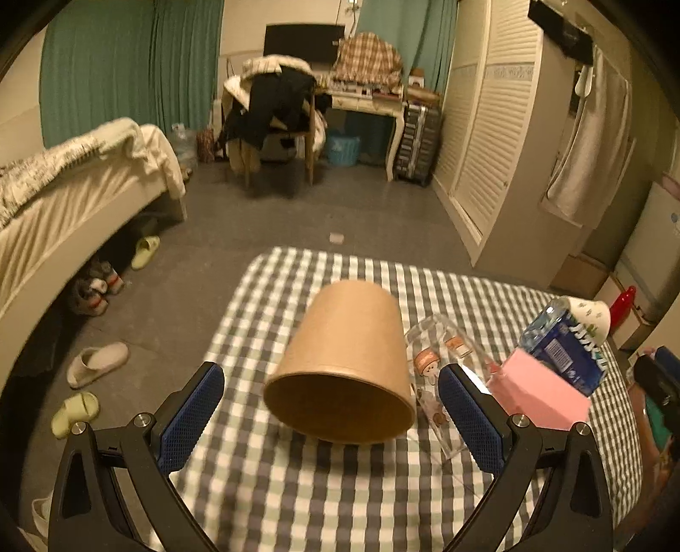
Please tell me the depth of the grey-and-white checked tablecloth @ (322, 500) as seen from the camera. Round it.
13 centimetres
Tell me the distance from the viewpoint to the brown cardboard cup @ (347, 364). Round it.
12 centimetres
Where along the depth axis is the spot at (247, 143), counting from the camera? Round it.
143 centimetres
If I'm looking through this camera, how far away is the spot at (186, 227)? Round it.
128 centimetres
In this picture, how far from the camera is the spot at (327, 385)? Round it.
18 centimetres
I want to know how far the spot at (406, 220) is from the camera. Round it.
156 centimetres
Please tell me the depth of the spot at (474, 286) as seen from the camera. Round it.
30 centimetres
